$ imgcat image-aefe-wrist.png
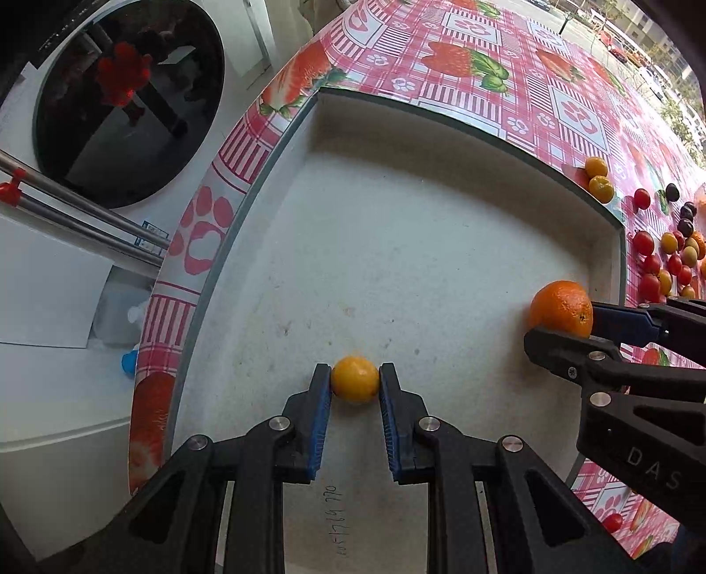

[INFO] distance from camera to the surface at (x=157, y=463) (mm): 118
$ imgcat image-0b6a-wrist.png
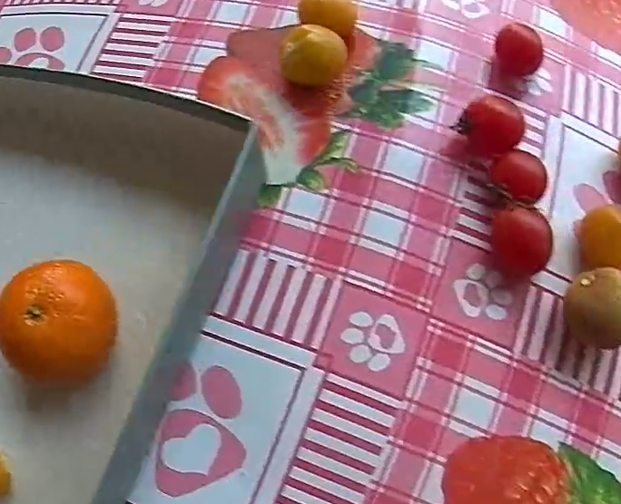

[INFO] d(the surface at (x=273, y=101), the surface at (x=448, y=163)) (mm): 67
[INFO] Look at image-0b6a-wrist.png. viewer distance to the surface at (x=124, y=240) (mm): 188
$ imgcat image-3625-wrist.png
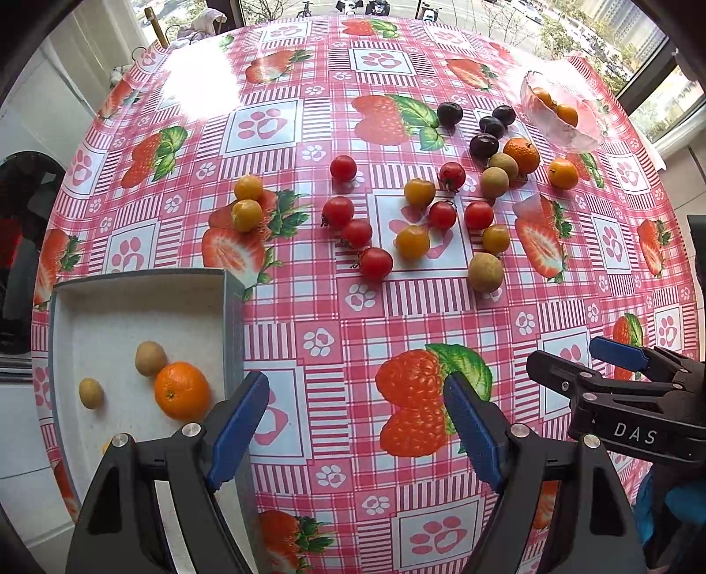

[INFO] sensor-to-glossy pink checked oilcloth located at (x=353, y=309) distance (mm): 189
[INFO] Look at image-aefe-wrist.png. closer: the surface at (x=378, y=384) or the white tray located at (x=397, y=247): surface at (x=378, y=384)
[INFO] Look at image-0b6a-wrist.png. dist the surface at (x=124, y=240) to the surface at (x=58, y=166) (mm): 45
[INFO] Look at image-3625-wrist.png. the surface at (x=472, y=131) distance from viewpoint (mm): 228
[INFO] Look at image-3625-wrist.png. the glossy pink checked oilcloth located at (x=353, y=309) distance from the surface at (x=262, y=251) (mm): 80
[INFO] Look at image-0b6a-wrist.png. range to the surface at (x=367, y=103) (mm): 207
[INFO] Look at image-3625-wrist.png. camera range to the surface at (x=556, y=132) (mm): 208
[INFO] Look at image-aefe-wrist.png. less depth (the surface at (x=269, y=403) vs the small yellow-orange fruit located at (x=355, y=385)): small yellow-orange fruit located at (x=355, y=385)
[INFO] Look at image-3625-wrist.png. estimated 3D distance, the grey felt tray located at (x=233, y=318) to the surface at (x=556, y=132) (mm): 380
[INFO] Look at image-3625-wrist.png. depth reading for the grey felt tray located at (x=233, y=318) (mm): 161
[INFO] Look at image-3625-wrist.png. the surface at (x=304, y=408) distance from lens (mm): 176
